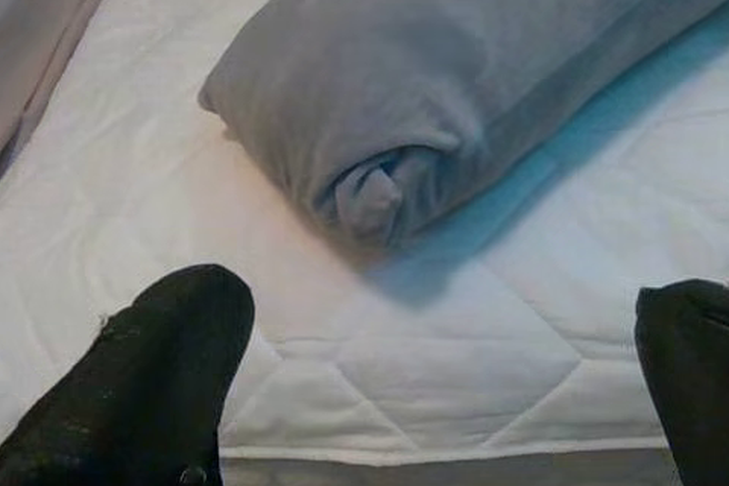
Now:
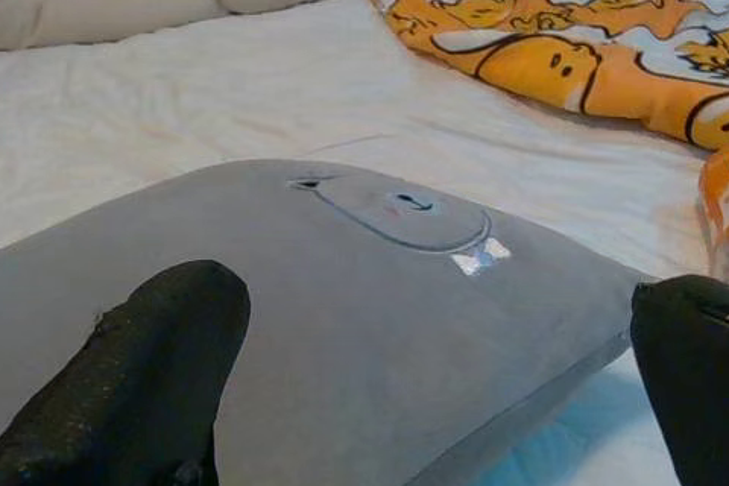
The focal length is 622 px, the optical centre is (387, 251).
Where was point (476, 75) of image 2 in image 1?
out of view
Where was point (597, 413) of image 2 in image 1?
out of view
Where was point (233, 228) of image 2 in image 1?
out of view
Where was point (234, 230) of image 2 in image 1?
out of view
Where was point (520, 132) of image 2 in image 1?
out of view
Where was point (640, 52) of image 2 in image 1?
out of view
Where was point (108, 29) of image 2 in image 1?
out of view
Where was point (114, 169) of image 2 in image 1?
out of view
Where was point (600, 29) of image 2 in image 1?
out of view
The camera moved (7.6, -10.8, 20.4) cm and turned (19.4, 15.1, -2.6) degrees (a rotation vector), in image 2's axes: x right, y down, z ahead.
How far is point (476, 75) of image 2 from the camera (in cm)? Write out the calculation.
Match in image 1: out of view, so can't triangulate
Depth by eye ≈ 69.7 cm
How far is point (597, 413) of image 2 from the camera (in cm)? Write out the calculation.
Match in image 1: out of view, so can't triangulate
Depth by eye ≈ 32.4 cm
